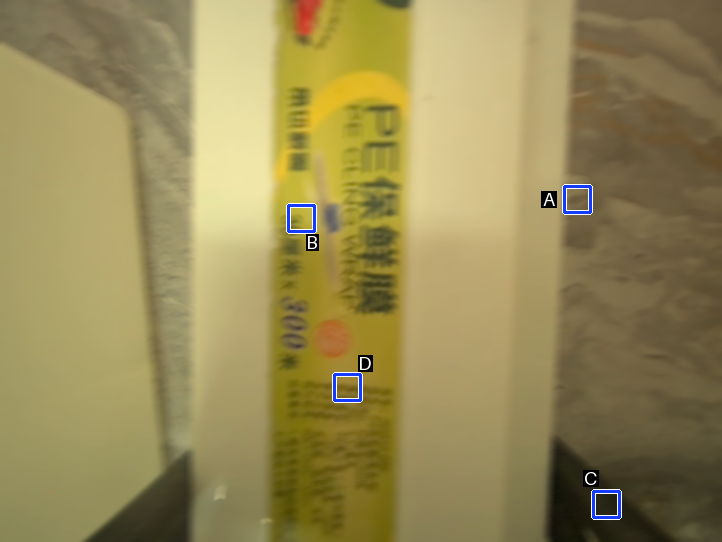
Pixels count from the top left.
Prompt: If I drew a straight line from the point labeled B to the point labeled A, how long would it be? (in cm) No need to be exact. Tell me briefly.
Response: Around 8 centimeters, point to point.

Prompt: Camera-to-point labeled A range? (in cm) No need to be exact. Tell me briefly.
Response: The point labeled A sits about 9 centimeters away.

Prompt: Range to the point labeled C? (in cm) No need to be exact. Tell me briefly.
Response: Roughly 6 centimeters from the viewpoint.

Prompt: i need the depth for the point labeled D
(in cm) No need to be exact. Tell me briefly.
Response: The point labeled D sits about 7 centimeters away.

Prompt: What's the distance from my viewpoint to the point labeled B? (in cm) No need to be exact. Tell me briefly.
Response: The depth is 7 centimeters.

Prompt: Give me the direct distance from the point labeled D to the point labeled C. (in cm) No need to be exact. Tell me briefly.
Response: I'd say 6 centimeters.

